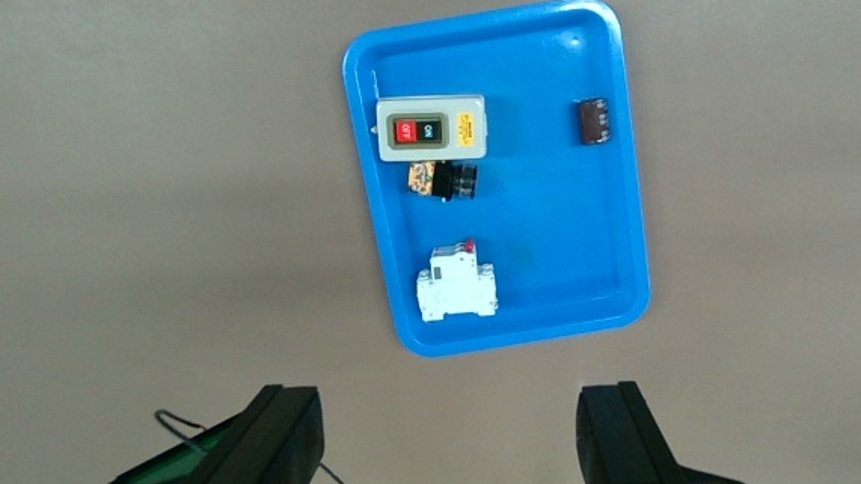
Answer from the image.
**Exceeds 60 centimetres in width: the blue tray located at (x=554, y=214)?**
no

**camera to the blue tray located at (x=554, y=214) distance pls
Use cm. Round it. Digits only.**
60

